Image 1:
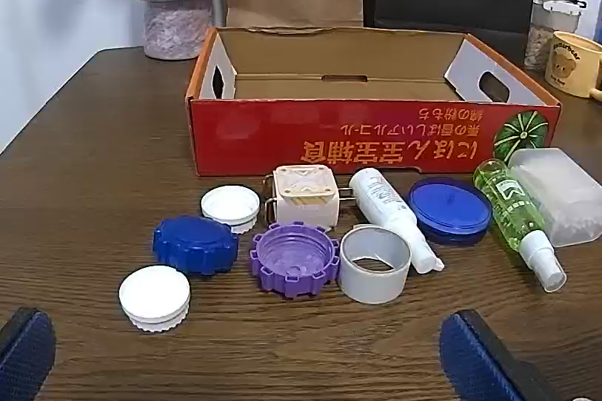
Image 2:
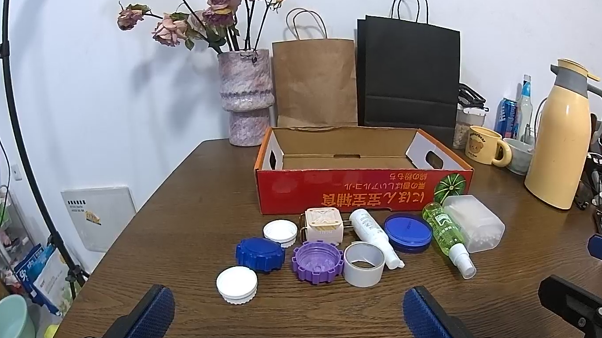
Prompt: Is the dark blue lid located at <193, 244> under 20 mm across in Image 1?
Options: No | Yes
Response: No

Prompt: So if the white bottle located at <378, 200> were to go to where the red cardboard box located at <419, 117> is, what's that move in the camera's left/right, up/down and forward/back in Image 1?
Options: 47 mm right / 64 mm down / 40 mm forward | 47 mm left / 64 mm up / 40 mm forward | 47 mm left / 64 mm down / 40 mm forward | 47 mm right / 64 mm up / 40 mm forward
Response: 47 mm right / 64 mm up / 40 mm forward

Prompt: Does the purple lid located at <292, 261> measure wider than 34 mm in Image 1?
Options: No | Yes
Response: Yes

